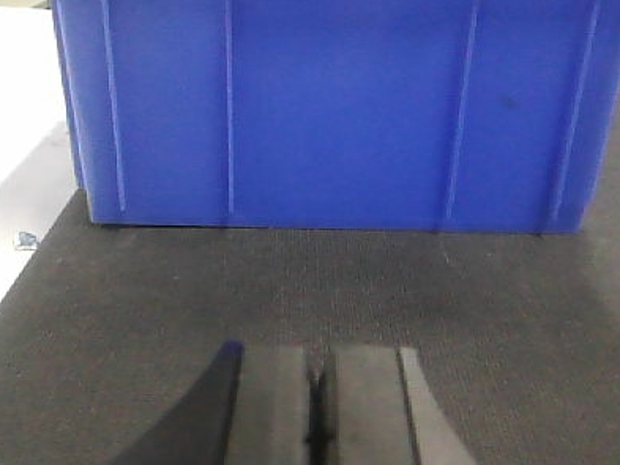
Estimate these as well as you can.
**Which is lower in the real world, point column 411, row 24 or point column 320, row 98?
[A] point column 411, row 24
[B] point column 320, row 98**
B

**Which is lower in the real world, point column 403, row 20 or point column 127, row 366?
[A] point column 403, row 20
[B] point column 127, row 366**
B

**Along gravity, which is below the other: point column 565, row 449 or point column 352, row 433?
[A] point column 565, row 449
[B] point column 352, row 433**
A

